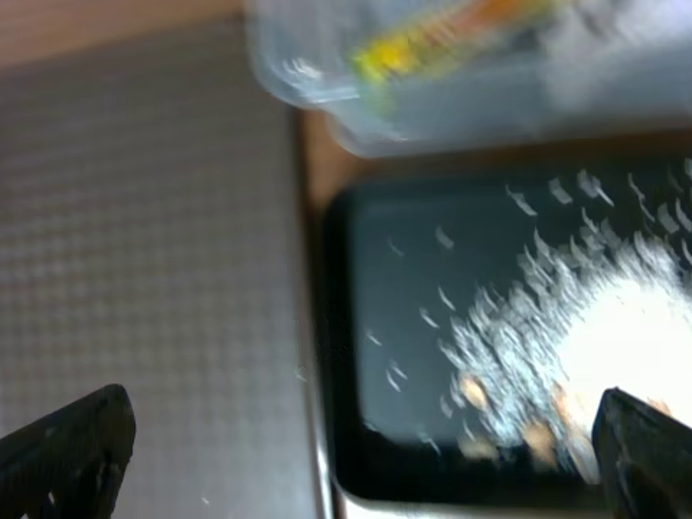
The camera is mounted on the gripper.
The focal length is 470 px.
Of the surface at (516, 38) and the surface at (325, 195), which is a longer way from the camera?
I'd go with the surface at (325, 195).
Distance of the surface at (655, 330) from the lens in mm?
That's 259 mm.
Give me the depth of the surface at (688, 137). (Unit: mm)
The surface at (688, 137) sits about 253 mm away.
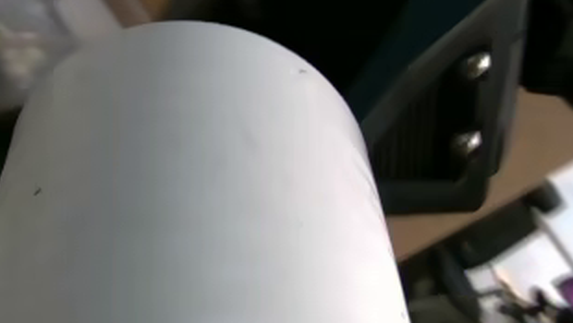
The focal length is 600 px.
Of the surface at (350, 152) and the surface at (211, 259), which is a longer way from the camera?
I'd go with the surface at (350, 152).
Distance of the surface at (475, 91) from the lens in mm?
That's 157 mm.
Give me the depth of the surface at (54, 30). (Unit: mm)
The surface at (54, 30) sits about 674 mm away.
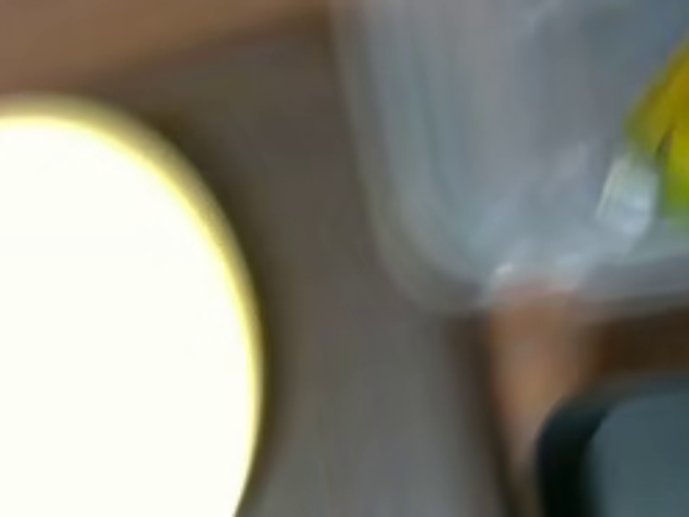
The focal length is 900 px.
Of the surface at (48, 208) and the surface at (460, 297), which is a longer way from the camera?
I'd go with the surface at (48, 208).
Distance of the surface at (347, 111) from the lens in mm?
That's 297 mm.
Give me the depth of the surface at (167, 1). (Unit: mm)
The surface at (167, 1) sits about 329 mm away.
